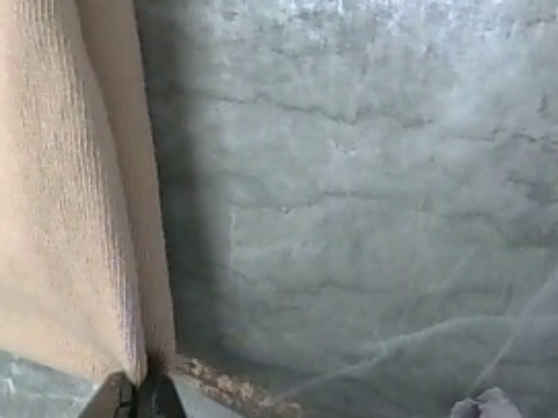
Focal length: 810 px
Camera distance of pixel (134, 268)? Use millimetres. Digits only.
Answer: 130
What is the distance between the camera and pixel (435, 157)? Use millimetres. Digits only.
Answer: 106
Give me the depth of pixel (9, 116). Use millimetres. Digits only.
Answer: 125
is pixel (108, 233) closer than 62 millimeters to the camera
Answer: no
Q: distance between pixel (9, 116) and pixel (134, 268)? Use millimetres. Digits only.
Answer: 31
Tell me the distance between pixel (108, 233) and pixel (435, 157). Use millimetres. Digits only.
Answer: 51
